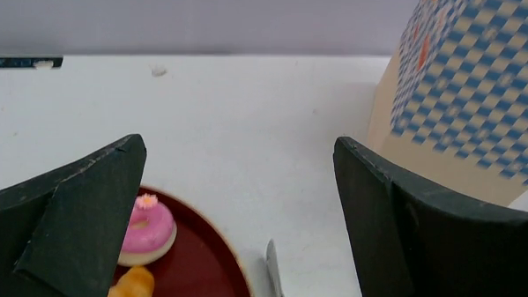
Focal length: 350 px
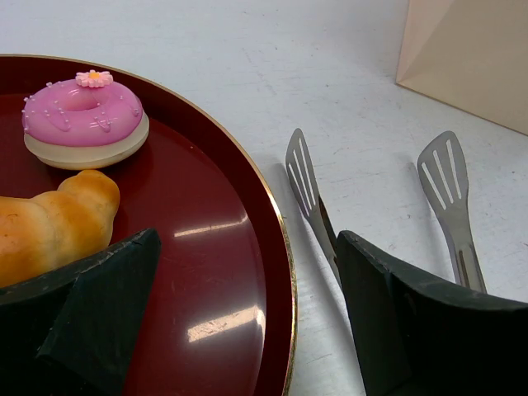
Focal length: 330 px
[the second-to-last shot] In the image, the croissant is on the left.
